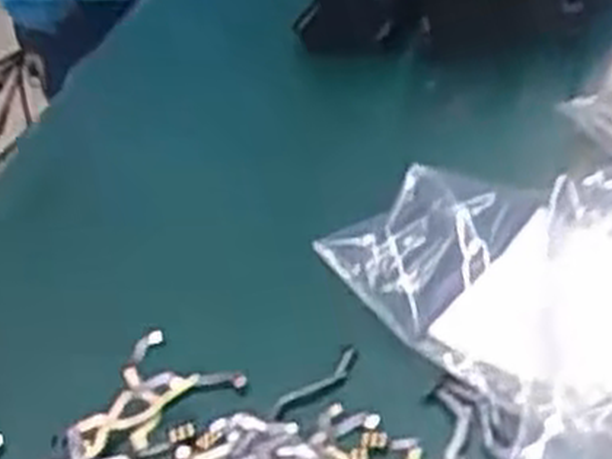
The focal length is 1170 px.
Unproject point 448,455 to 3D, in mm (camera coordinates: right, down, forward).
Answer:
(39, 62, 321)

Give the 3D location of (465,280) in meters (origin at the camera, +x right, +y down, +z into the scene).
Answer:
(0.052, 0.017, 0.381)

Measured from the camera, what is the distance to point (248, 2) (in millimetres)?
656

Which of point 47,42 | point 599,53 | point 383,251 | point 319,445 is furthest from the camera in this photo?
point 47,42

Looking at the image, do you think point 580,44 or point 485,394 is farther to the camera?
point 580,44

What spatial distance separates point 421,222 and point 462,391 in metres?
0.069

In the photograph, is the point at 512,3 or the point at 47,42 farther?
the point at 47,42

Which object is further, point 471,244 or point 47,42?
point 47,42

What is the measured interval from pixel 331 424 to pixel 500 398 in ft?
0.164

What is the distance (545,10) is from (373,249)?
0.656 feet

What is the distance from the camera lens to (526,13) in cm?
53.0

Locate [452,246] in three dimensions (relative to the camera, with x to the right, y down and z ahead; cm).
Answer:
(4.7, 0.6, 37.2)

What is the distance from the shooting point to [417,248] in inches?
15.06

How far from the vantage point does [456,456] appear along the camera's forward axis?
0.321 meters

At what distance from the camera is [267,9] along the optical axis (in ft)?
2.068

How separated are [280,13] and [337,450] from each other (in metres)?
0.339

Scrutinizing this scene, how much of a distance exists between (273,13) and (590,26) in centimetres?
18.0

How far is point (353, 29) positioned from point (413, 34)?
3.9 centimetres

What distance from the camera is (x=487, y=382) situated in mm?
345

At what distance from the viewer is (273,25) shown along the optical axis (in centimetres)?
62.4

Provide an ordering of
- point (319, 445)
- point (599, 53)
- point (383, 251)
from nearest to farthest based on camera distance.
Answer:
1. point (319, 445)
2. point (383, 251)
3. point (599, 53)

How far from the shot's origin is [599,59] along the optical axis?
20.38 inches

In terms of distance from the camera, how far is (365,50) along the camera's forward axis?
57.3 centimetres
